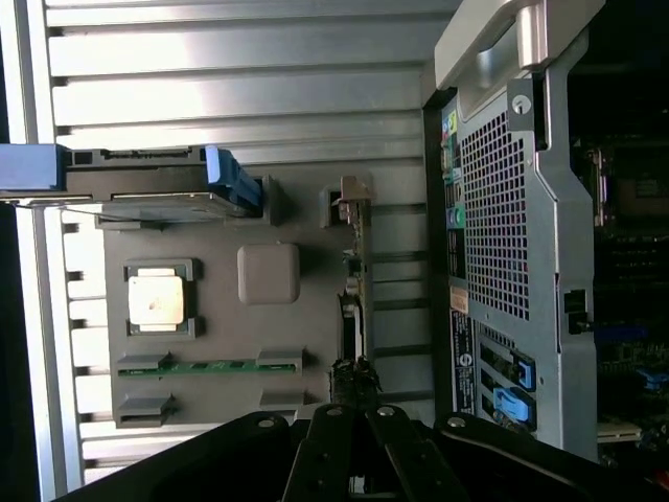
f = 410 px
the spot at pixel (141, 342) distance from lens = 33 cm
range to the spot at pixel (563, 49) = 18 cm
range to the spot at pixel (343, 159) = 34 cm
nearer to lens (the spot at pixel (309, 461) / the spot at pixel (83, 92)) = the spot at pixel (309, 461)
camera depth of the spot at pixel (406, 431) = 10 cm
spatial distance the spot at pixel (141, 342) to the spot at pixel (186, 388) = 5 cm
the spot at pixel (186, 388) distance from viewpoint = 34 cm
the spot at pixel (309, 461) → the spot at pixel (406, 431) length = 3 cm
